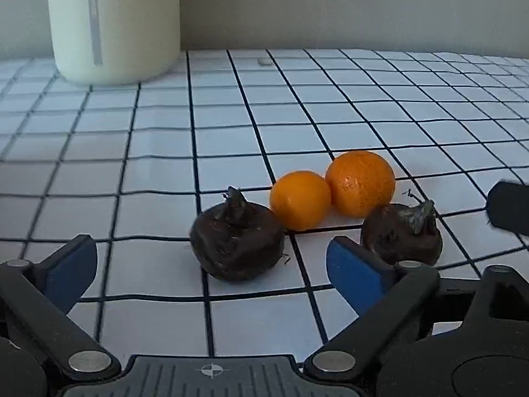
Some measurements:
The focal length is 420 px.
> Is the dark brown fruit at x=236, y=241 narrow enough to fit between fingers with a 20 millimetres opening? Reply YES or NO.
NO.
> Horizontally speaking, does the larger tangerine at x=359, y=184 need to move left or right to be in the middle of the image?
Left.
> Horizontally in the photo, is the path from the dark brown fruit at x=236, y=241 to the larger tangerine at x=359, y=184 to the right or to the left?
Right.
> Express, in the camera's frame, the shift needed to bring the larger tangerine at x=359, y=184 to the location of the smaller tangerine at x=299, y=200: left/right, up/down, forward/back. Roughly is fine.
Left: 34 millimetres, down: 7 millimetres, back: 5 millimetres.
